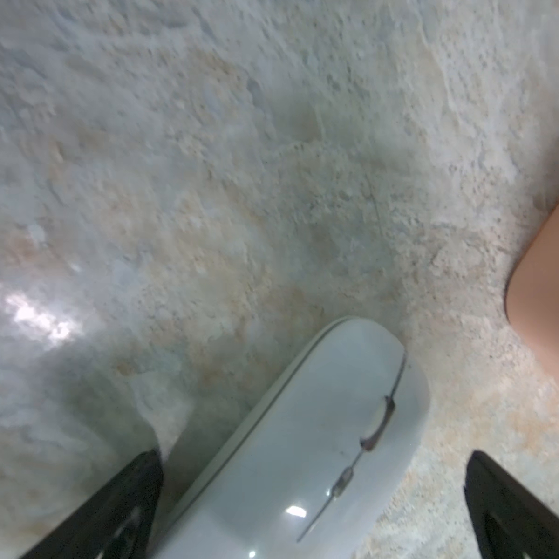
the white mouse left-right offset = 0.5 cm left.
